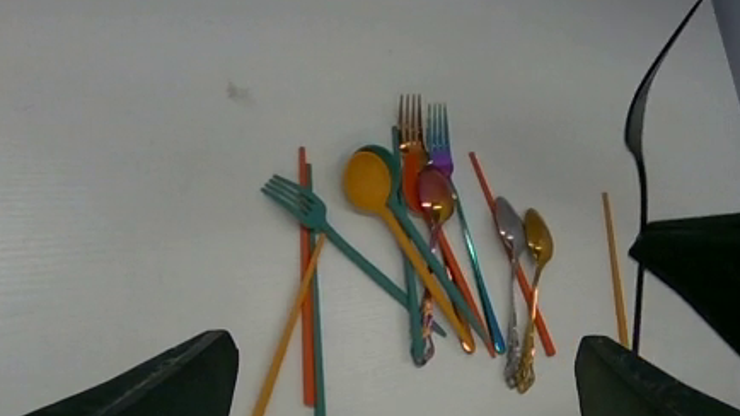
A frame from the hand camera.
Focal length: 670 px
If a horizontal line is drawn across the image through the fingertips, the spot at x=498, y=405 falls below it.
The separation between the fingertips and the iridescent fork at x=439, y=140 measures 42.7 cm.
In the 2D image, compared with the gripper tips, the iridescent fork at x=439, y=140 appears higher.
